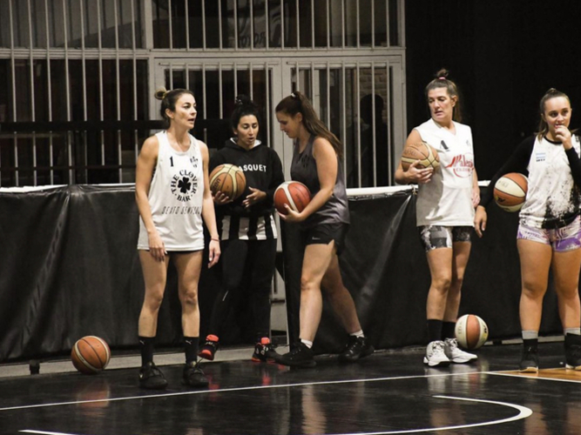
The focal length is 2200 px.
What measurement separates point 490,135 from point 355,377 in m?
7.89

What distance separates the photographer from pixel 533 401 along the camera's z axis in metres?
13.7

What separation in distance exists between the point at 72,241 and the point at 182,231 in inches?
110

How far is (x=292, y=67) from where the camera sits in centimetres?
2394

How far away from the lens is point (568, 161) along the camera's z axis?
15.8m

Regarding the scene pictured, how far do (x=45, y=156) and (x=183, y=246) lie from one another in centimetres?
782

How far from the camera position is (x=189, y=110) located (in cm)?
1540

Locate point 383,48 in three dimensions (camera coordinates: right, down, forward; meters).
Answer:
(1.03, -1.86, 24.23)

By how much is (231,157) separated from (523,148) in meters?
2.73

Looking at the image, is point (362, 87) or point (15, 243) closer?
point (15, 243)

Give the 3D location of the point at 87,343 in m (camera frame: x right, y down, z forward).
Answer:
(-1.54, 0.95, 16.70)

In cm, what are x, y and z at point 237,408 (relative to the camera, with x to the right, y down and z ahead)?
(-33, 119, 1365)

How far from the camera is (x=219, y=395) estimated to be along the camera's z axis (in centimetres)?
1466

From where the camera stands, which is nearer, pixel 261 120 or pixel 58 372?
pixel 58 372

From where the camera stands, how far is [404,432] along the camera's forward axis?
39.1ft

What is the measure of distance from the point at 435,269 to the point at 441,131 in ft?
3.47

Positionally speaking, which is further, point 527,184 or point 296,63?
point 296,63

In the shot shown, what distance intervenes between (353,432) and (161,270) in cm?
353

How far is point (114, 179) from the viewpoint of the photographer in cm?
2309

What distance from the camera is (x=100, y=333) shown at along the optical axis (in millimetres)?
17969

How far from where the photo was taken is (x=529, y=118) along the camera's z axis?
2360 cm
